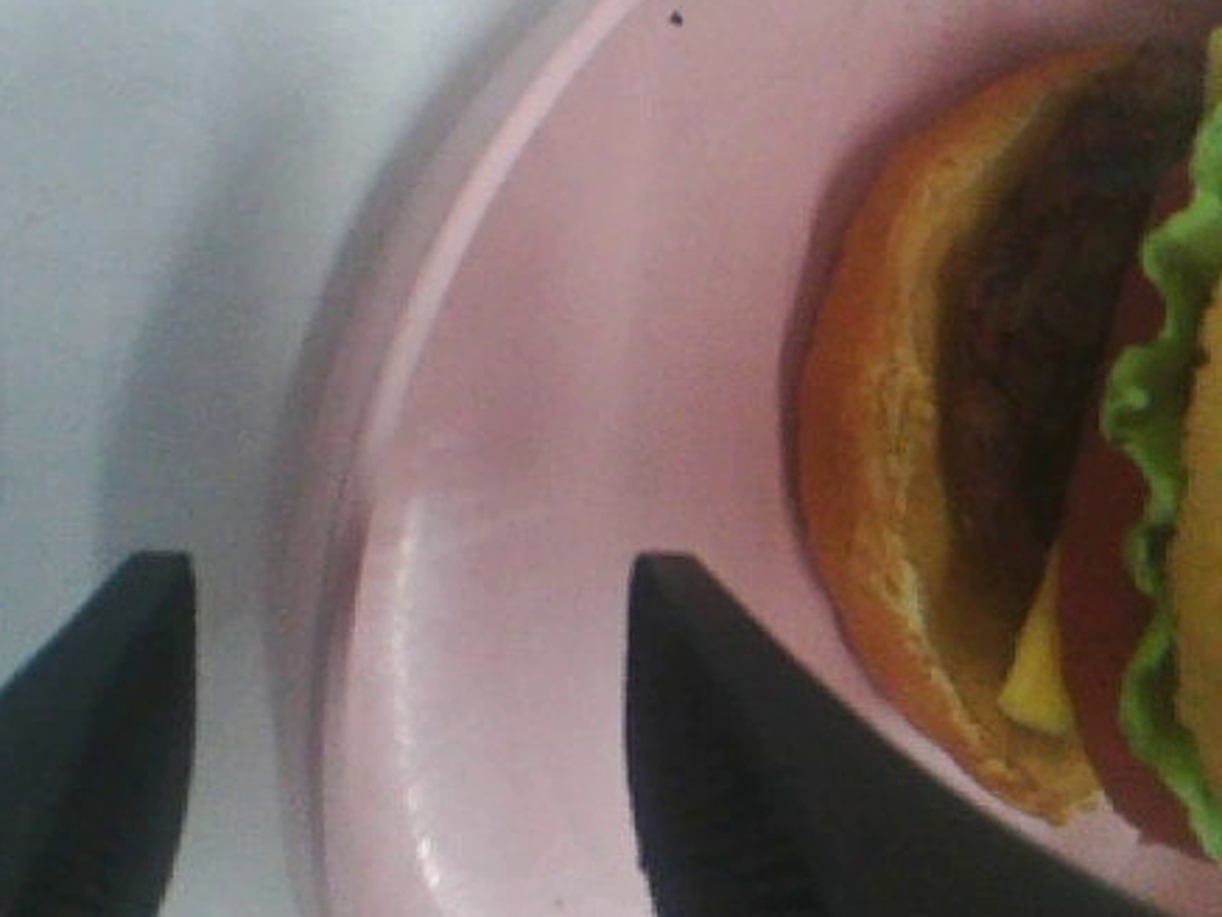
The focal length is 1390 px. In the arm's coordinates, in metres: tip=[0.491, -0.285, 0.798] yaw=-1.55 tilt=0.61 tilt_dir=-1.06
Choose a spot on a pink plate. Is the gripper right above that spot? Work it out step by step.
Pink plate: pixel (585, 370)
Spot straight below the gripper: (220, 540)
Error right in the picture ≈ 0.048 m
Error up in the picture ≈ 0.016 m
Picture right, in the arm's axes = (cos(yaw), sin(yaw)) = (cos(-1.55), sin(-1.55)) = (0.021, -1.000)
Picture up, in the arm's axes = (-sin(yaw), cos(yaw)) = (1.000, 0.021)
Move = error right × picture right + error up × picture up = 0.048 × (0.021, -1.000) + 0.016 × (1.000, 0.021) = (0.017, -0.048) m
New position = tip + move = (0.491, -0.285) + (0.017, -0.048) = (0.508, -0.333) m
Distance to move = √(0.017² + (-0.048)²) = 0.051 m
Lined up (within 0.02 m)? 0.051 ≥ 0.02, so no
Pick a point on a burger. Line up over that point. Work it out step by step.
Burger: pixel (1089, 479)
Spot straight below the gripper: (220, 540)
Error right in the picture ≈ 0.082 m
Error up in the picture ≈ 0.007 m
Picture right, in the arm's axes = (cos(yaw), sin(yaw)) = (cos(-1.55), sin(-1.55)) = (0.021, -1.000)
Picture up, in the arm's axes = (-sin(yaw), cos(yaw)) = (1.000, 0.021)
Move = error right × picture right + error up × picture up = 0.082 × (0.021, -1.000) + 0.007 × (1.000, 0.021) = (0.009, -0.082) m
New position = tip + move = (0.491, -0.285) + (0.009, -0.082) = (0.500, -0.367) m
Distance to move = √(0.009² + (-0.082)²) = 0.082 m
Lined up already (within 0.02 m)? 0.082 ≥ 0.02, so no
